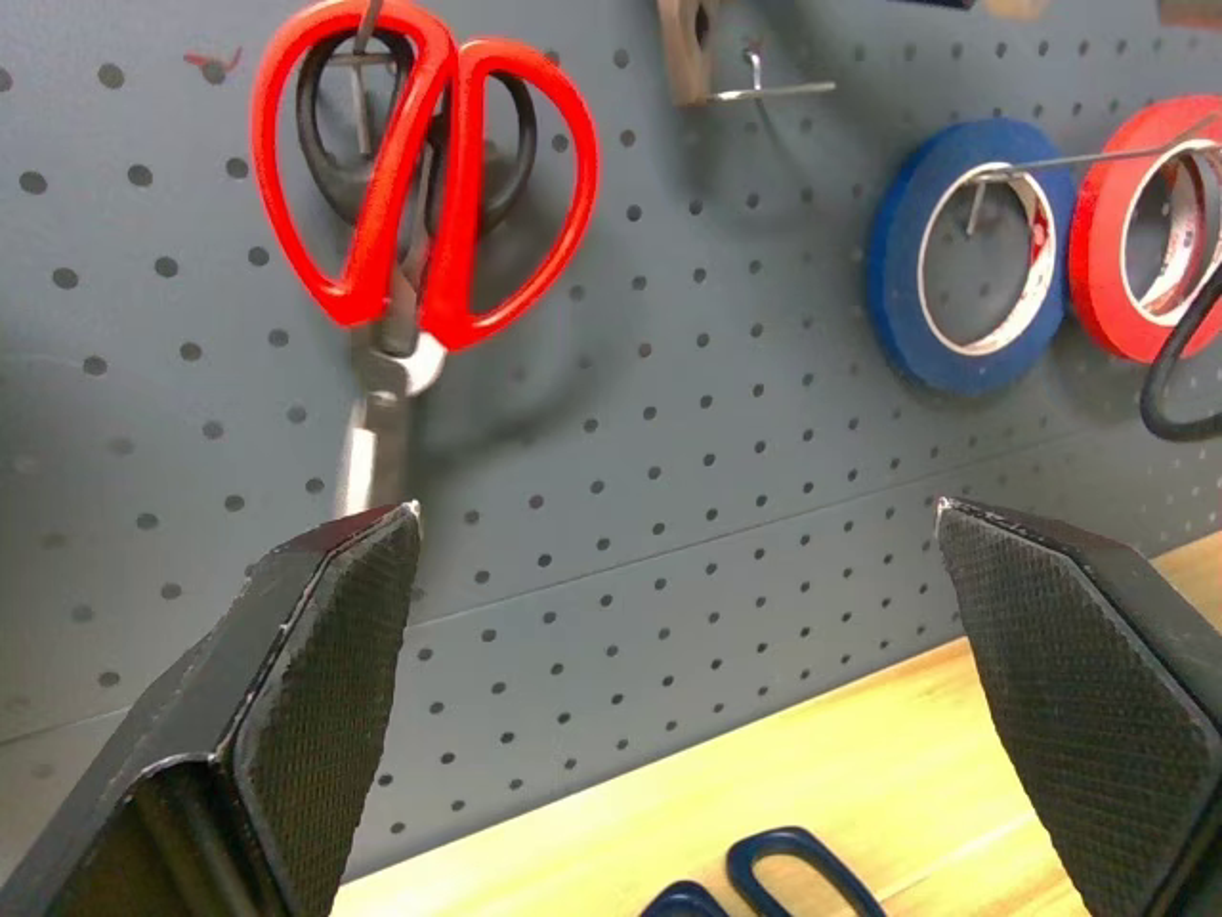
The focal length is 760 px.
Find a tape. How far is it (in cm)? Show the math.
Pixel: (1131, 323)
Edges: (1144, 109), (1144, 362)
Size in pixels = 362 - 109 = 253 px
True size ≈ 11.0 cm
Distance = focal length × true size / size in pixels = 760 × 11.0 / 253 = 33.0 cm
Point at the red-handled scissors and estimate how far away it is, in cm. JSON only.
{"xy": [354, 297], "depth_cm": 20.2}
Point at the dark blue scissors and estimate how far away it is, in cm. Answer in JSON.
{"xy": [766, 841], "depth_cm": 29.1}
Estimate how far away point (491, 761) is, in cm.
31.6
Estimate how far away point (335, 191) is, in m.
0.20
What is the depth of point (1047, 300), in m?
0.33
